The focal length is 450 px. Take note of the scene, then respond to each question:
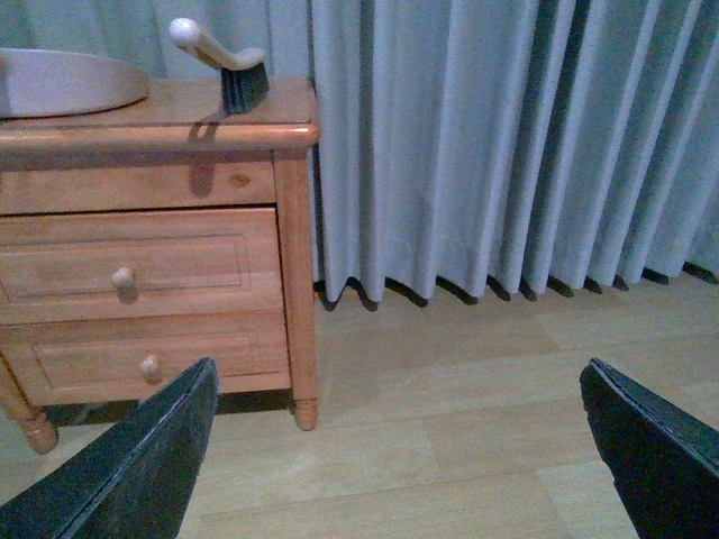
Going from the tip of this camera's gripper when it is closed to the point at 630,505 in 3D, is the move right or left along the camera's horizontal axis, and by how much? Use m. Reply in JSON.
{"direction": "right", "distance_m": 0.044}

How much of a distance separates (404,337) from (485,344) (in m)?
0.18

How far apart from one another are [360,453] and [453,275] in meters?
0.44

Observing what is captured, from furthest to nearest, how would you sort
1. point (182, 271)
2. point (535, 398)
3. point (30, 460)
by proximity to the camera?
point (535, 398) → point (30, 460) → point (182, 271)

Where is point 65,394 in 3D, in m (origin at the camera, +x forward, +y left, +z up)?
(0.640, 0.424, -0.173)

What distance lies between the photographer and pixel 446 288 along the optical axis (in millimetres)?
1131

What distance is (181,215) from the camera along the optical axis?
20.34 inches

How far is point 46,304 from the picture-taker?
0.56 m

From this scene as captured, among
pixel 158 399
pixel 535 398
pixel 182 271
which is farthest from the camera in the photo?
pixel 535 398

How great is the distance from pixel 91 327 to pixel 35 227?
149 mm

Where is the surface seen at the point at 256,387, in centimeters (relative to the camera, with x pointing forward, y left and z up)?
(66.0, 15.2, -16.7)

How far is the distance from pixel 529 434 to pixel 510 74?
0.63m

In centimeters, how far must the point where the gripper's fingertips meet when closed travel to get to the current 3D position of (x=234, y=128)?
43.6

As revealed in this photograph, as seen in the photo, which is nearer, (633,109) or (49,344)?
(49,344)

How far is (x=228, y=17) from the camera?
736 millimetres

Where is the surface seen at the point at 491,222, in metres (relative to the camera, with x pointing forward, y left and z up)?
(0.901, -0.266, 0.105)

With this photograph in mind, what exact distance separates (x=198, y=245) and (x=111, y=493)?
0.50 metres

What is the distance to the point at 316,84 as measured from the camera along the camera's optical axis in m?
0.78

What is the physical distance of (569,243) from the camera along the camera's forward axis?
3.206 feet

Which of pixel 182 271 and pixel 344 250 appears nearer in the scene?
pixel 182 271

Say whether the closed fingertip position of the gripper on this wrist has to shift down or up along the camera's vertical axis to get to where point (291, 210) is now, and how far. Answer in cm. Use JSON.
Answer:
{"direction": "up", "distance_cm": 9.7}

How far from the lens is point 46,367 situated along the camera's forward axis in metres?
0.61

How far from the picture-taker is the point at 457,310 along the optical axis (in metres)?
1.06

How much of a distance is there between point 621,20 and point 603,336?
623 millimetres

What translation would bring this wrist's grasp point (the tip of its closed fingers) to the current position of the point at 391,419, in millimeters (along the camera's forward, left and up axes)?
(702, -50, -237)

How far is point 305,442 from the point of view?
29.50 inches

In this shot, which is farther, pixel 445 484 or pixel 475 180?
pixel 475 180
